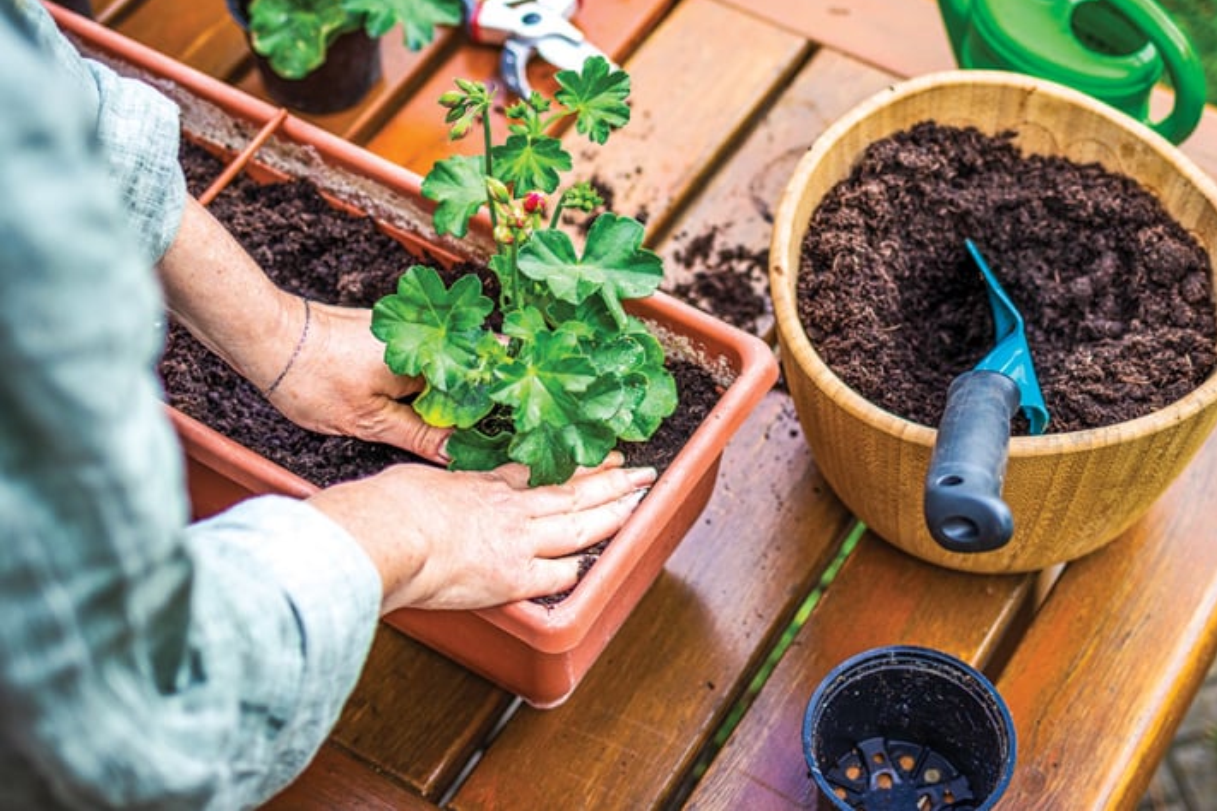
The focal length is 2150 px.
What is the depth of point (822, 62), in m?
1.456
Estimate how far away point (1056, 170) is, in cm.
125.8
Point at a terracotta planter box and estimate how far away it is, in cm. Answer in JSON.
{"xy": [404, 216], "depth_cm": 125.7}
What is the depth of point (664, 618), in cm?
121.4
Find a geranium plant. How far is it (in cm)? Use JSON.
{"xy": [543, 295], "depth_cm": 114.5}
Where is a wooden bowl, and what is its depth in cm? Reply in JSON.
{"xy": [1041, 467], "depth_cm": 110.4}
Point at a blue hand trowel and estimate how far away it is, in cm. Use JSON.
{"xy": [981, 435], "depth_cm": 105.4}
